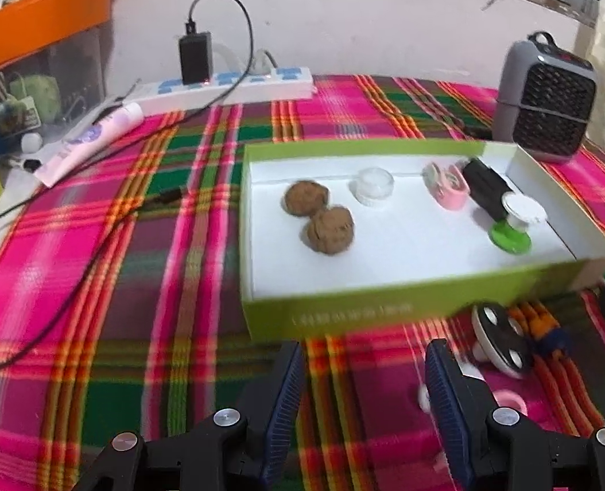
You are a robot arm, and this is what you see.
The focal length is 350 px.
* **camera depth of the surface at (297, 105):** 41cm
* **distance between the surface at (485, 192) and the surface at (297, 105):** 25cm
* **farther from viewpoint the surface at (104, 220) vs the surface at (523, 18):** the surface at (523, 18)
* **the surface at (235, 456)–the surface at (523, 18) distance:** 76cm
